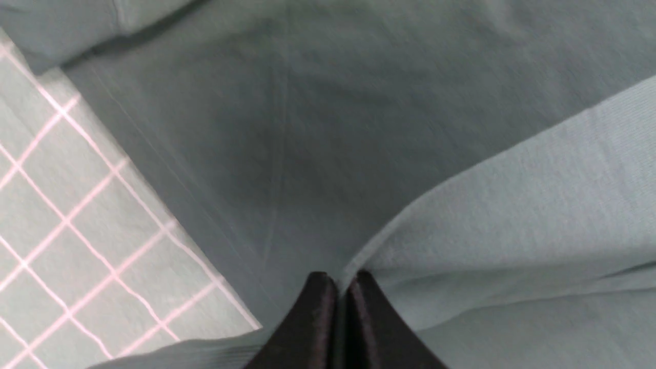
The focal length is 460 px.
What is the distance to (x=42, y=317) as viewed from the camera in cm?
28.9

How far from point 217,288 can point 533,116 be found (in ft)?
0.59

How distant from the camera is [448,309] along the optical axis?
8.70 inches

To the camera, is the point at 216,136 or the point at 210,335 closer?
the point at 216,136

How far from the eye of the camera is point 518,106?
0.19 m

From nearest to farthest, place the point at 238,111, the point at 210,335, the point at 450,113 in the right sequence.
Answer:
the point at 450,113 → the point at 238,111 → the point at 210,335

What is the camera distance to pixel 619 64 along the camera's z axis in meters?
0.18

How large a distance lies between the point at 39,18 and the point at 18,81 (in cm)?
5.0

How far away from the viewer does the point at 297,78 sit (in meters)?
0.20

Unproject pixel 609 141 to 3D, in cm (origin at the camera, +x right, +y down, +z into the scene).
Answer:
(10.8, -1.9, 18.1)

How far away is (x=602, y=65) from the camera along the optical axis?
180 mm

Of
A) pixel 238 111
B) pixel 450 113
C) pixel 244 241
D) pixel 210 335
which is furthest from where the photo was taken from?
pixel 210 335

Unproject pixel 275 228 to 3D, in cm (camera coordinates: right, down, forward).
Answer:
(-2.7, 1.9, 23.1)

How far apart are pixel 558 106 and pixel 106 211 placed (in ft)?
0.76

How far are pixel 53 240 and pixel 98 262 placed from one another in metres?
0.03

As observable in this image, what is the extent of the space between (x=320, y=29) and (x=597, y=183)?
12.6cm

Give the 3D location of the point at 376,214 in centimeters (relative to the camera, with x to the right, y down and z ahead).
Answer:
(2.1, 1.1, 21.4)

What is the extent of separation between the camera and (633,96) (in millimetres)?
178

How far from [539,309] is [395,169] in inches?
3.83

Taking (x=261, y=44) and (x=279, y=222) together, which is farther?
(x=279, y=222)

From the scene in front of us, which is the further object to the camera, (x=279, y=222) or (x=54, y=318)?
(x=54, y=318)

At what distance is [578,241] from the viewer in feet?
0.62

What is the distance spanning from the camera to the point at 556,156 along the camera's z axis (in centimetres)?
18.4
